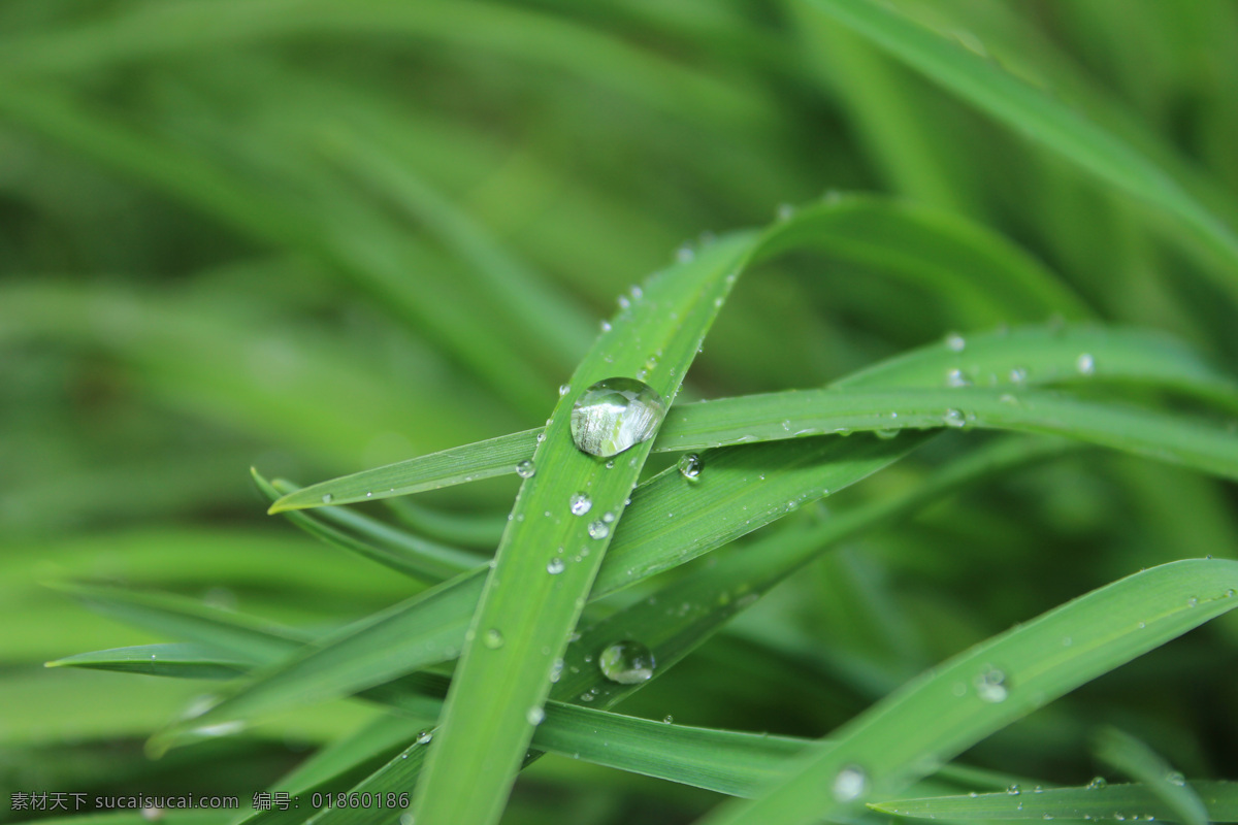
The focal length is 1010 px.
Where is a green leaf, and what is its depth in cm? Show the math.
Pixel: (161, 662)
Opposite edges: (50, 662), (250, 662)
Size in the image = 250 - 50 = 200 px
Physical size: about 1.3 cm
Depth = focal length * physical size / size in the image = 1010 * 1.3 / 200 = 6.6 cm
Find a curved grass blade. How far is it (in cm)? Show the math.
Pixel: (419, 473)
Opposite edges: (267, 510), (534, 447)
Size in the image = sqrt((534 - 267)^2 + (510 - 447)^2) = 274 px
Physical size: about 1.7 cm
Depth = focal length * physical size / size in the image = 1010 * 1.7 / 274 = 6.3 cm
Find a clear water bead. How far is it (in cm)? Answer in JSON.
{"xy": [615, 416], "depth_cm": 6.8}
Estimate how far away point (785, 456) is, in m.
0.07
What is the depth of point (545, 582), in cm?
6.1
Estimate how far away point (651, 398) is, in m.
0.07
